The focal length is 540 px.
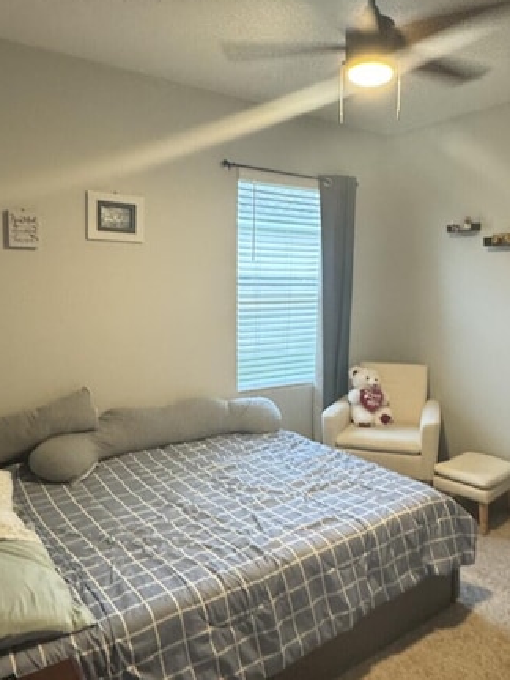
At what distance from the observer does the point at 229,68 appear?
292cm

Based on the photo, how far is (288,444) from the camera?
10.4 feet

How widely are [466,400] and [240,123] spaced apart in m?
2.44

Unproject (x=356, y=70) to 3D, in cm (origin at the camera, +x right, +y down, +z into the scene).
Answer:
(37, -97, 186)

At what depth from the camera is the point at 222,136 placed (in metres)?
3.39

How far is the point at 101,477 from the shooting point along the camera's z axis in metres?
2.74

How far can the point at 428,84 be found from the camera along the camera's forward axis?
2974 millimetres

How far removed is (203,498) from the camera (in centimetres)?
244

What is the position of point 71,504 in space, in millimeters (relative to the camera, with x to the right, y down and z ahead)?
(-768, 698, 2440)

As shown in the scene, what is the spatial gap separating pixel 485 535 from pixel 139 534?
80.3 inches

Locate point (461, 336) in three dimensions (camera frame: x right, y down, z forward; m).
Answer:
(1.49, -0.04, 3.70)

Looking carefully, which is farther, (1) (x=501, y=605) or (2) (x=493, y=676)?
(1) (x=501, y=605)

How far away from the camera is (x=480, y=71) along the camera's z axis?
2.13 m

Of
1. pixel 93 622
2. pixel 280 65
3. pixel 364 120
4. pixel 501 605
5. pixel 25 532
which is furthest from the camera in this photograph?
pixel 364 120

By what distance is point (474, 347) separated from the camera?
3.61 m

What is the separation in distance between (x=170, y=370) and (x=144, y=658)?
1945 millimetres

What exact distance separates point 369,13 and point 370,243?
8.08ft

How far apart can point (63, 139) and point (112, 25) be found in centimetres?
68

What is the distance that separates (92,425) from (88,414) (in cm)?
6

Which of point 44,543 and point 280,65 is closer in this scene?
point 44,543

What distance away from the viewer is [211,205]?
3405mm

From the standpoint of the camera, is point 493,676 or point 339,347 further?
point 339,347

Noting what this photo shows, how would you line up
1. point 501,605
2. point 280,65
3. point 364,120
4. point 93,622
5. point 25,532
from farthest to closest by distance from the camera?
point 364,120
point 280,65
point 501,605
point 25,532
point 93,622
